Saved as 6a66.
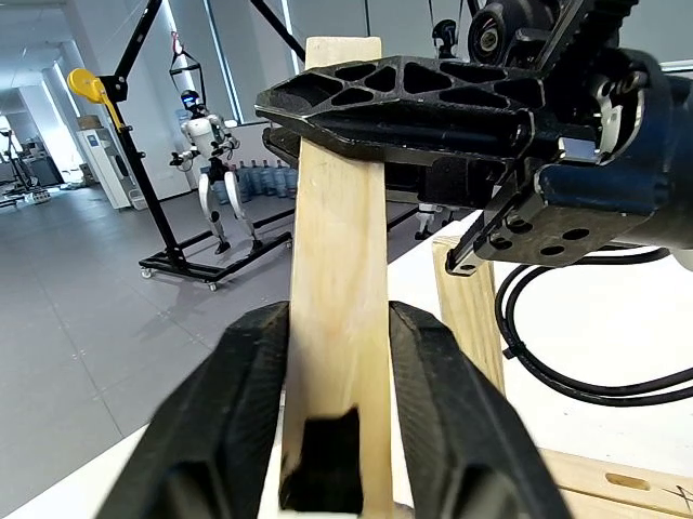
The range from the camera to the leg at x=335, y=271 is 0.10 meters.
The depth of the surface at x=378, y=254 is 0.10 meters.
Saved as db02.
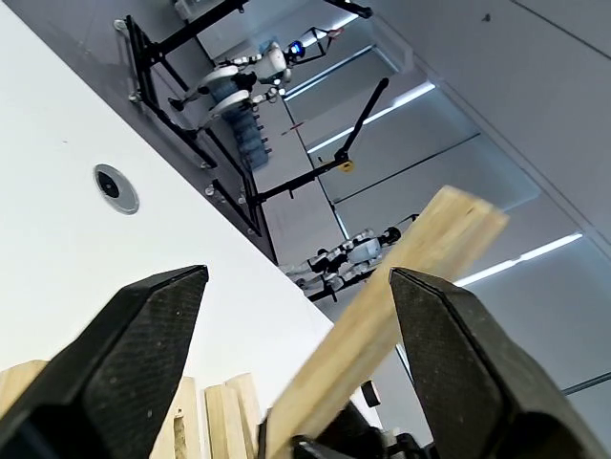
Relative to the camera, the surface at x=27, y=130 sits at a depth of 0.24 meters.
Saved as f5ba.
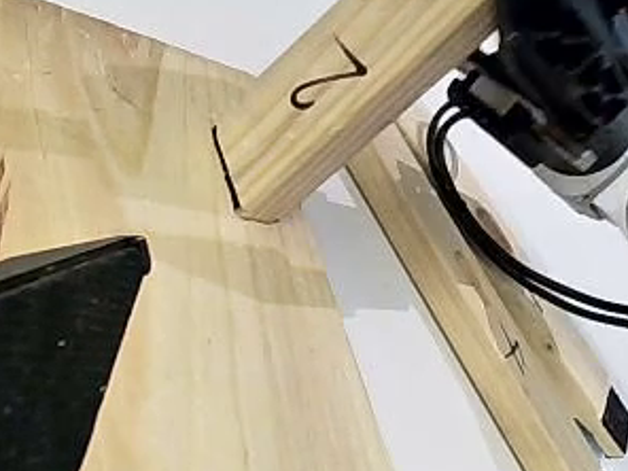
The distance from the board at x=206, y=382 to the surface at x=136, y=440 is 0.02 meters.
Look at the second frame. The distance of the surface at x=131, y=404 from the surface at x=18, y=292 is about 0.20 meters.
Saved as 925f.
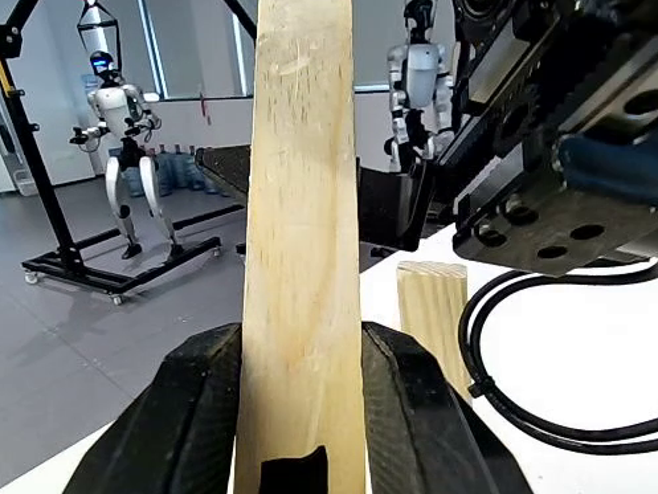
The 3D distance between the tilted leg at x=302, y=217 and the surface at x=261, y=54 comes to 0.05 meters.
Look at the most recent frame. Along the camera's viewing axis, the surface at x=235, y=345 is 0.09 meters out.
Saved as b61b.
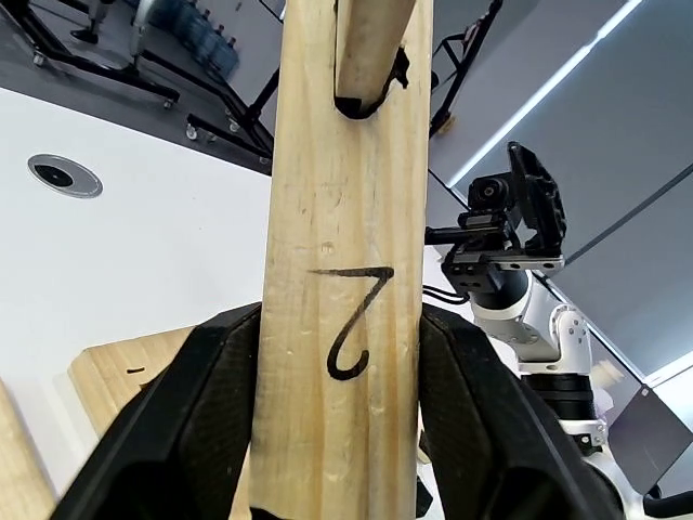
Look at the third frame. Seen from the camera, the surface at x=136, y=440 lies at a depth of 0.15 meters.
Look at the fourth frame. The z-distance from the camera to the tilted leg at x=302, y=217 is 0.11 meters.
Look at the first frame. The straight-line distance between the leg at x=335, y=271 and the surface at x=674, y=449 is 0.41 meters.
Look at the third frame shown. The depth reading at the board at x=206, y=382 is 0.17 meters.
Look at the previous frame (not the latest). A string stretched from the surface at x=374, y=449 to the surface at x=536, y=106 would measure 0.10 meters.
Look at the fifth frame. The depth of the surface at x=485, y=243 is 0.25 meters.
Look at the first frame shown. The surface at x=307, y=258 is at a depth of 0.10 meters.
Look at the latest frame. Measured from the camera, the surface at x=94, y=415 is 0.19 meters away.
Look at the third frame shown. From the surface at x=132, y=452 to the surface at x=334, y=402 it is 0.06 meters.
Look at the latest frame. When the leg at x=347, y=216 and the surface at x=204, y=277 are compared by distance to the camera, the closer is the leg at x=347, y=216.
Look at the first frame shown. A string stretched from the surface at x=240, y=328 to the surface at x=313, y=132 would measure 0.07 meters.
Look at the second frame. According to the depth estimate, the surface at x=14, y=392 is 0.15 meters from the camera.
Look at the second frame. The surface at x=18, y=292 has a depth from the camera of 0.19 meters.
